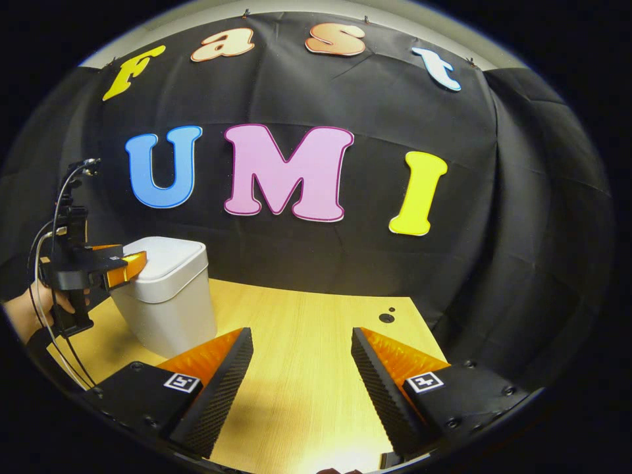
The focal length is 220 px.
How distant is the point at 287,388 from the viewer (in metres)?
0.345

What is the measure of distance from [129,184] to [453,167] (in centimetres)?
115.2

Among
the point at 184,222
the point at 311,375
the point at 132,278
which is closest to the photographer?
the point at 132,278

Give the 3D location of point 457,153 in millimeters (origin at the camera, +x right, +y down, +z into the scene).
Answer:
(500, -330, 554)

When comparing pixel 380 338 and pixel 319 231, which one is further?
pixel 319 231

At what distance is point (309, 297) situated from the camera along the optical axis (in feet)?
2.417

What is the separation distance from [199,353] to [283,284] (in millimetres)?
671

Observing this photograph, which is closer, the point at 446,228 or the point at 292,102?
the point at 292,102

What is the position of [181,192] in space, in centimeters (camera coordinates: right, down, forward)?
(-43.3, -17.0, 56.9)

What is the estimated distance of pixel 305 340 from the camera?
51.5cm

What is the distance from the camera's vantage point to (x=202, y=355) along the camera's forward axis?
91 millimetres

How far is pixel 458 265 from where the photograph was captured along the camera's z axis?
28.56 inches

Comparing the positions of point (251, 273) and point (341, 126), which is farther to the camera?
point (251, 273)

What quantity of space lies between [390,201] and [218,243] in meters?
0.589

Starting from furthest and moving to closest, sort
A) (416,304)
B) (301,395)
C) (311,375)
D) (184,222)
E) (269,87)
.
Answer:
(416,304) → (184,222) → (269,87) → (311,375) → (301,395)

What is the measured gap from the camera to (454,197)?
61.5 cm

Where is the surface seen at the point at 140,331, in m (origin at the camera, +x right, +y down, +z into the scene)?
(-0.384, 0.240, 0.298)

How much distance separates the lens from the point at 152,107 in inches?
16.54

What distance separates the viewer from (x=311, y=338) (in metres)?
0.526

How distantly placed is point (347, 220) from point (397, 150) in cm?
29.5

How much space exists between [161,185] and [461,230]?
3.600 ft

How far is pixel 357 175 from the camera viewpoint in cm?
58.1

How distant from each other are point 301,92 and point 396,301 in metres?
0.889
